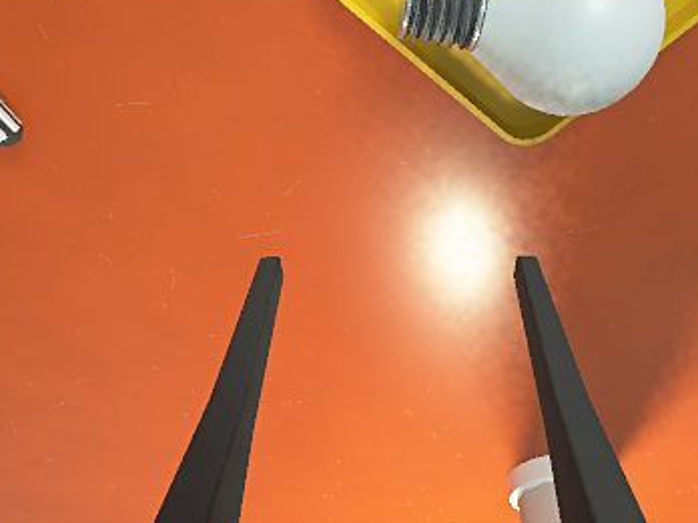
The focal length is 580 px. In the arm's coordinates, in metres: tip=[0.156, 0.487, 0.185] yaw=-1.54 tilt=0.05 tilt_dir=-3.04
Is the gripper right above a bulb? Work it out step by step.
Bulb: at (546, 21)
Spot straight below the gripper: (396, 59)
Gap right in the image ≈ 0.045 m
Gap up in the image ≈ 0.040 m
Image right, in the arm's axes = (cos(yaw), sin(yaw)) = (cos(-1.54), sin(-1.54)) = (0.031, -1.000)
Image up, in the arm's axes = (-sin(yaw), cos(yaw)) = (1.000, 0.031)
Move = gap right × image right + gap up × image up = 0.045 × (0.031, -1.000) + 0.040 × (1.000, 0.031) = (0.041, -0.044) m
Target = tip + move = (0.156, 0.487) + (0.041, -0.044) = (0.197, 0.443) m
Length of the move = √(0.041² + (-0.044)²) = 0.060 m
Lined up (within 0.02 m)? 0.060 ≥ 0.02, so no
